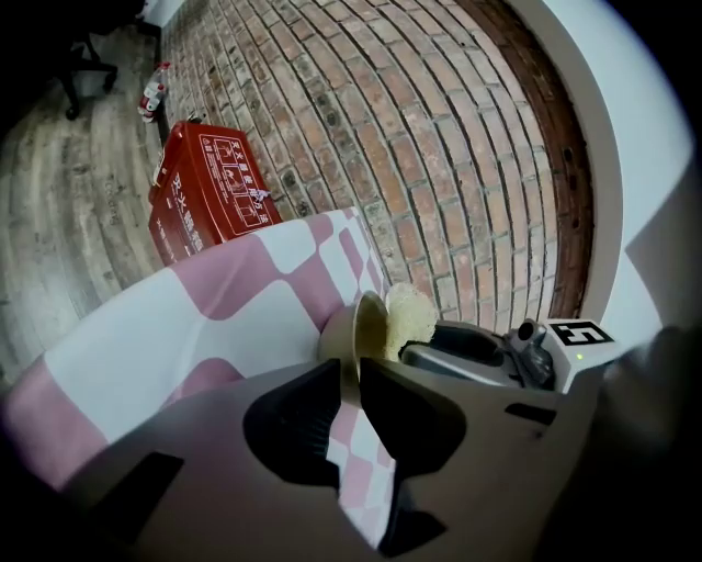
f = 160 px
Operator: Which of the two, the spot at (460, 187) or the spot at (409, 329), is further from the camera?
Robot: The spot at (460, 187).
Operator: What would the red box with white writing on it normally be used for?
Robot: Storing fire extinguishers
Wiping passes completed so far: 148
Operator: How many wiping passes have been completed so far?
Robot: 148 passes
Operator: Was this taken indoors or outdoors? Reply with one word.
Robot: Indoors
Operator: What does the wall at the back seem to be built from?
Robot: The wall seems to be made of bricks.
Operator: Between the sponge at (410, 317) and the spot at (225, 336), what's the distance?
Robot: 0.125 m.
